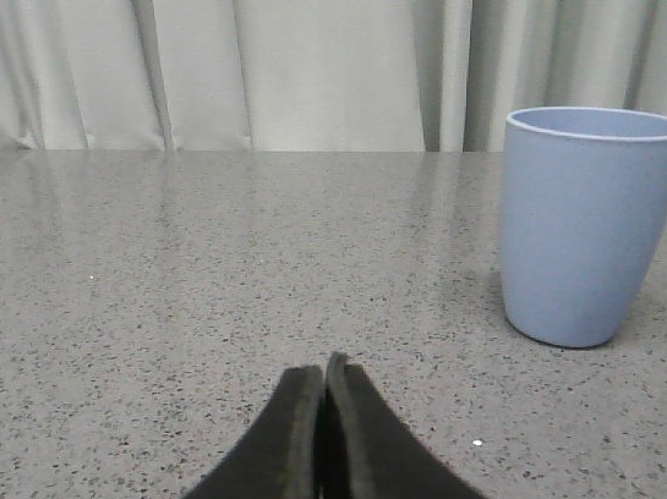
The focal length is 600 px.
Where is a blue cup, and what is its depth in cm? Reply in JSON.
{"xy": [591, 174], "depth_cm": 24.8}
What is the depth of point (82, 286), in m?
0.356
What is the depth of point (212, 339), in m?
0.300
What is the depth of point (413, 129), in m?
0.673
